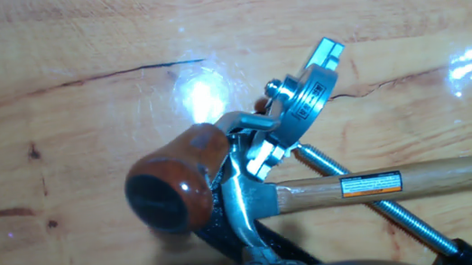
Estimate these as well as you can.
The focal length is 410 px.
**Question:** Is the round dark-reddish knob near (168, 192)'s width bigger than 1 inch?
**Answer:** yes

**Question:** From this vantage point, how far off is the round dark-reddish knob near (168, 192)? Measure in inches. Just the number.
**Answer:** 7.3

